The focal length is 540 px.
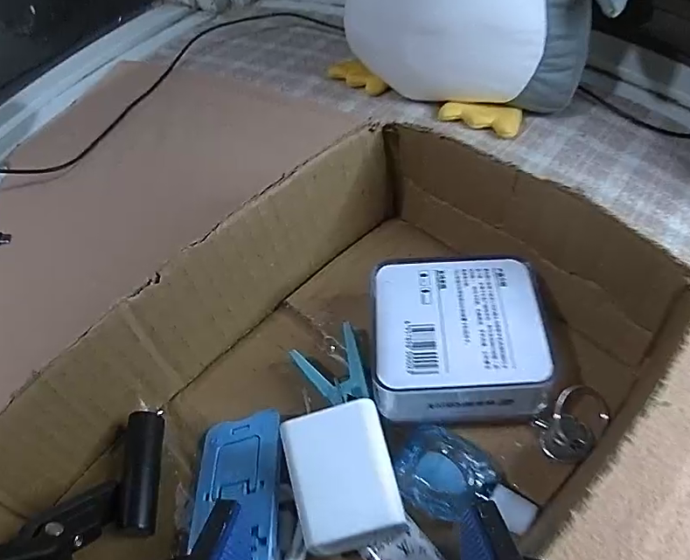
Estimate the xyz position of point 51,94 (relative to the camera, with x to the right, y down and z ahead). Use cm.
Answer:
(-30.4, -20.8, 48.8)

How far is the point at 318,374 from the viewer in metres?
0.219

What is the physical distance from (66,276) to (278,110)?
191 mm

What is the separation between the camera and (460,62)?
0.325 meters

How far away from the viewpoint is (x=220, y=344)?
24.7 cm

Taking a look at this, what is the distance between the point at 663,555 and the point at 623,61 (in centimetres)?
36.3

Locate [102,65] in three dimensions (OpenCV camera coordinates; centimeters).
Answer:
(-26.0, -24.5, 51.8)

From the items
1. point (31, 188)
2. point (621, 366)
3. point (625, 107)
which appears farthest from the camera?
point (31, 188)

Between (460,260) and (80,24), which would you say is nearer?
(460,260)

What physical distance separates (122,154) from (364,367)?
0.945 feet

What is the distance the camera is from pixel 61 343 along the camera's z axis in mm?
277

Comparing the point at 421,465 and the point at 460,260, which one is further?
the point at 460,260

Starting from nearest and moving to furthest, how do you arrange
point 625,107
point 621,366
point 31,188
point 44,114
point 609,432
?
point 609,432 < point 621,366 < point 625,107 < point 31,188 < point 44,114

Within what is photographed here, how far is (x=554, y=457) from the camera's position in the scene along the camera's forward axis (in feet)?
0.618

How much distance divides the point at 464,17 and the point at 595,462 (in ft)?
0.883

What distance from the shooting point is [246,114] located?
0.394m

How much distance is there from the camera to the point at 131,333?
20.9 cm

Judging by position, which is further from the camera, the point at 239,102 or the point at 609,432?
the point at 239,102

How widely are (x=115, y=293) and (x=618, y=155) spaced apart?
32.5 centimetres

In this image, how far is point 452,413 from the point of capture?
0.195 metres

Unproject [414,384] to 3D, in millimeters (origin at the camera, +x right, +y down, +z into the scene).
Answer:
(24, 37, 187)

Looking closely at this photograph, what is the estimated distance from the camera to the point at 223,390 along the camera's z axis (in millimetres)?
237

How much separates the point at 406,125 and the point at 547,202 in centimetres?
7.7
